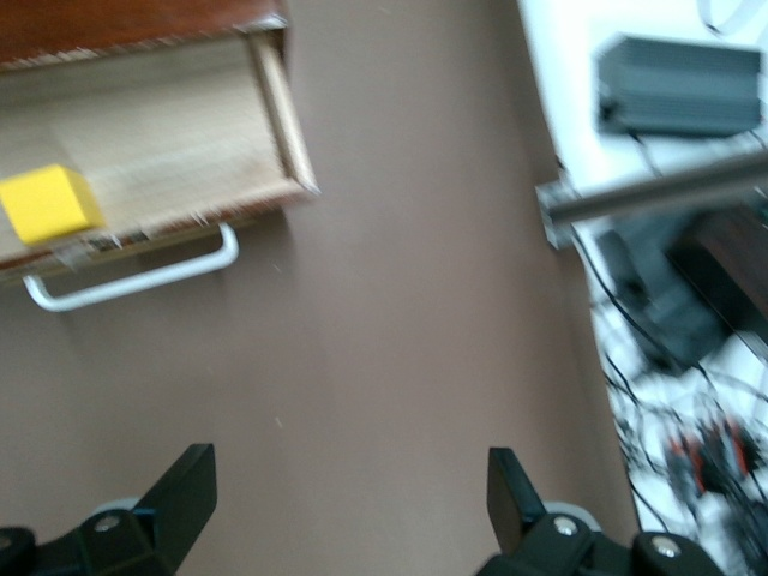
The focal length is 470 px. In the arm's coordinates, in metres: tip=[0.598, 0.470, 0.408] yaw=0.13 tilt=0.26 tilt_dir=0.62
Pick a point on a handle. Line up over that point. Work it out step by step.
Handle: at (220, 258)
Spot straight below the gripper: (296, 341)
Offset right in the picture ≈ -0.073 m
Offset up in the picture ≈ 0.090 m
Picture right, in the arm's axes = (cos(yaw), sin(yaw)) = (cos(0.13), sin(0.13)) = (0.992, 0.130)
Picture up, in the arm's axes = (-sin(yaw), cos(yaw)) = (-0.130, 0.992)
Move = offset right × picture right + offset up × picture up = -0.073 × (0.992, 0.130) + 0.090 × (-0.130, 0.992) = (-0.084, 0.080) m
Goal = tip + move = (0.598, 0.470) + (-0.084, 0.080) = (0.514, 0.550) m
Distance to move = √((-0.084)² + 0.080²) = 0.116 m
Already lined up (within 0.02 m)? 0.116 ≥ 0.02, so no
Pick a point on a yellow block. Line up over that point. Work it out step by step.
Yellow block: at (49, 203)
Spot straight below the gripper: (296, 341)
Offset right in the picture ≈ -0.197 m
Offset up in the picture ≈ 0.132 m
Picture right, in the arm's axes = (cos(yaw), sin(yaw)) = (cos(0.13), sin(0.13)) = (0.992, 0.130)
Picture up, in the arm's axes = (-sin(yaw), cos(yaw)) = (-0.130, 0.992)
Move = offset right × picture right + offset up × picture up = -0.197 × (0.992, 0.130) + 0.132 × (-0.130, 0.992) = (-0.213, 0.105) m
Goal = tip + move = (0.598, 0.470) + (-0.213, 0.105) = (0.385, 0.575) m
Distance to move = √((-0.213)² + 0.105²) = 0.237 m
Already lined up (within 0.02 m)? 0.237 ≥ 0.02, so no
